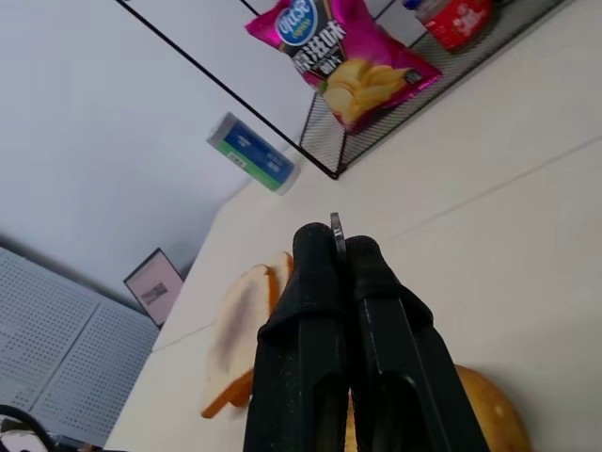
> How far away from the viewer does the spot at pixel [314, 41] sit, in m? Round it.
0.40
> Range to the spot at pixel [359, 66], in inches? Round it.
16
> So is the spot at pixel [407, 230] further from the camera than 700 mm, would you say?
No
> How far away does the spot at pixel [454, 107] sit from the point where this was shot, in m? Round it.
0.35
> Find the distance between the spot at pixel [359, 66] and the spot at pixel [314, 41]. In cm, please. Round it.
6
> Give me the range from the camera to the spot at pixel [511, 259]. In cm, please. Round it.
21
